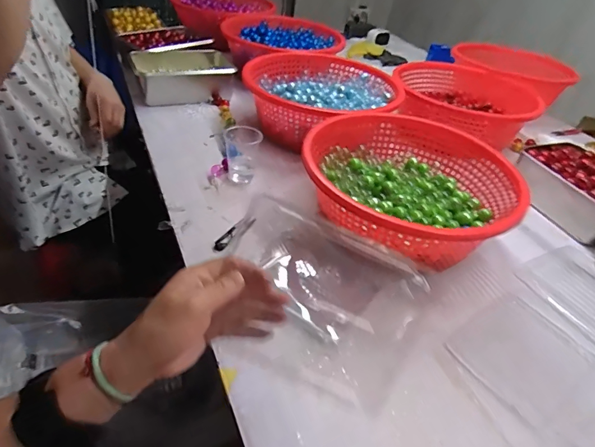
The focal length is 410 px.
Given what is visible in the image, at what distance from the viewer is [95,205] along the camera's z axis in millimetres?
940

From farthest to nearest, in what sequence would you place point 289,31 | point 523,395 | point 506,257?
point 289,31
point 506,257
point 523,395

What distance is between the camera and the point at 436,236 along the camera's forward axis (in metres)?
0.547

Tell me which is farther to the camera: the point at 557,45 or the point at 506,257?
the point at 557,45

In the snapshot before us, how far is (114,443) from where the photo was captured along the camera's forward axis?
2.387 ft

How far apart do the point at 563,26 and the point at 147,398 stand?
2.382 meters

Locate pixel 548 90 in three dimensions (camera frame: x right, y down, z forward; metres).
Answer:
(0.679, -0.360, 1.113)

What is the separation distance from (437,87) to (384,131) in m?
0.428

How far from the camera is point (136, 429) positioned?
29.42 inches

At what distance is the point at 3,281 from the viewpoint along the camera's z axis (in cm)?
144.3

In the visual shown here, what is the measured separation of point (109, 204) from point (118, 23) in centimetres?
63.6

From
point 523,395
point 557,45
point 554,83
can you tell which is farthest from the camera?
point 557,45

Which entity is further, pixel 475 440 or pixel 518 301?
pixel 518 301

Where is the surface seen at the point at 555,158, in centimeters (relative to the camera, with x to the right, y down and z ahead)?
(52.6, -13.3, 83.8)

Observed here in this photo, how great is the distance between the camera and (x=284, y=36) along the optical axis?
1.248 metres

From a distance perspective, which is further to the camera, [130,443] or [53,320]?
[53,320]

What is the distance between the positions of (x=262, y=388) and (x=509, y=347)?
13.42 inches

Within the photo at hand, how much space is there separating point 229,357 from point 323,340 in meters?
0.123

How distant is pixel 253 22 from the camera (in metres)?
1.217

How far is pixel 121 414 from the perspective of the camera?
772 millimetres

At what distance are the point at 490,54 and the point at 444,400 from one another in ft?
3.506

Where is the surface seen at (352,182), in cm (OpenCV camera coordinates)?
(9.8, -7.3, 73.3)

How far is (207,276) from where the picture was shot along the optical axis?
37.2 centimetres
